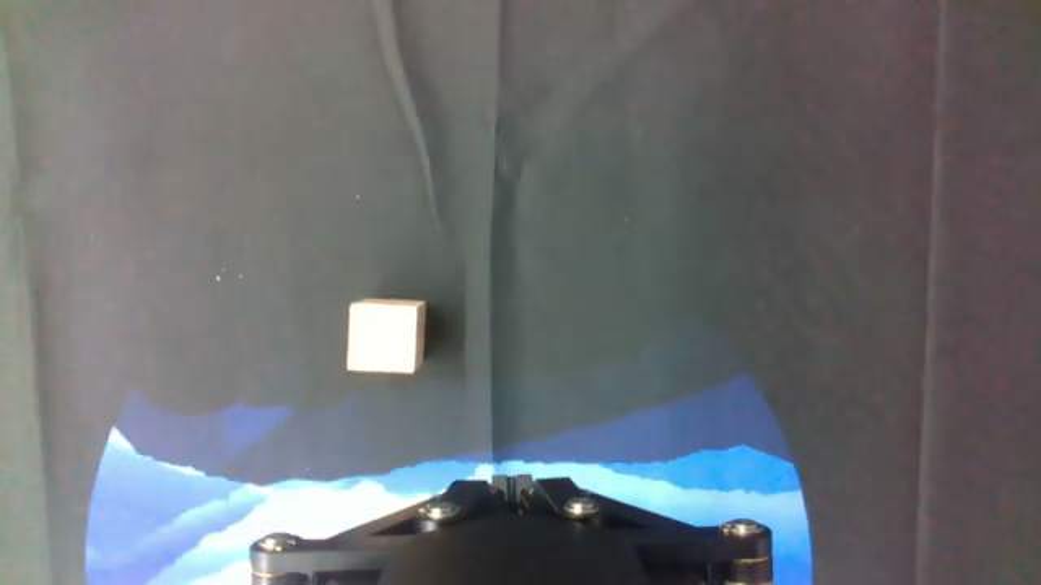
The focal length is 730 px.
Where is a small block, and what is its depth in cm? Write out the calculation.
Position in the image: (384, 319)
Edges: (349, 334), (424, 337)
Span in pixels = √((424 − 349)² + (337 − 334)²) = 75 px
Real span ≈ 3.3 cm
Distance from the camera = focal length × real span / span in pixels = 730 × 3.3 / 75 = 32.1 cm
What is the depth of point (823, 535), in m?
0.354
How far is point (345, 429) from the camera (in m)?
0.357
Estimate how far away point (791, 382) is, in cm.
35.0
